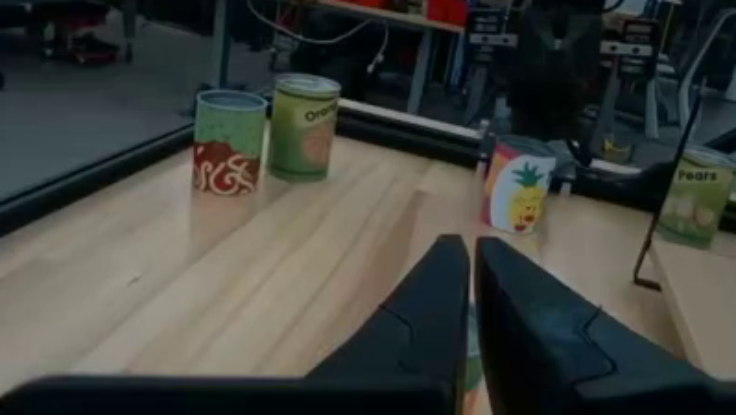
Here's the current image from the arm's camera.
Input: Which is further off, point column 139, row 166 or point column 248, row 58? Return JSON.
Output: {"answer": "point column 248, row 58"}
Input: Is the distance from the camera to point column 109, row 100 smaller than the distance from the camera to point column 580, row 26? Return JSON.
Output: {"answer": false}
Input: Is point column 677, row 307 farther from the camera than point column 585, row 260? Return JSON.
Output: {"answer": false}
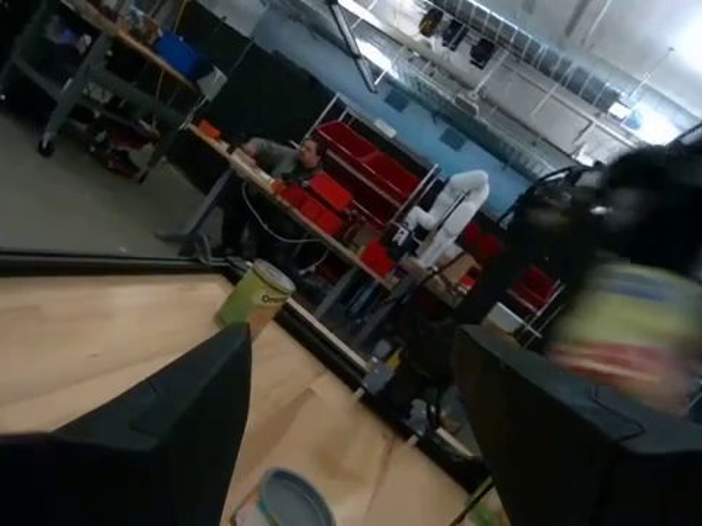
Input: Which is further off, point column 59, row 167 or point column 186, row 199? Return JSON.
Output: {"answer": "point column 186, row 199"}
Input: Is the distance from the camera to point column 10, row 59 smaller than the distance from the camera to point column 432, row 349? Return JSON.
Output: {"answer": false}
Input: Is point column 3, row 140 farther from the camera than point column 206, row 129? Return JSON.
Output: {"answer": false}
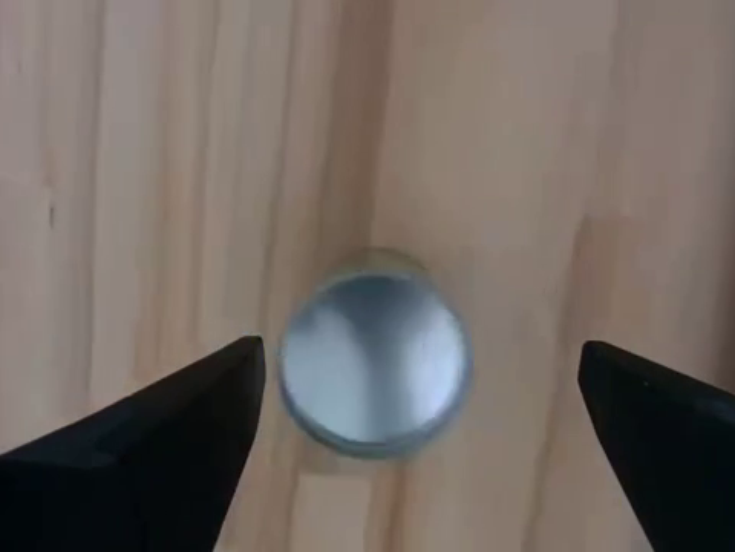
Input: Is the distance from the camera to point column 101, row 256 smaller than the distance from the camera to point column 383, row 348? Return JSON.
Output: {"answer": false}
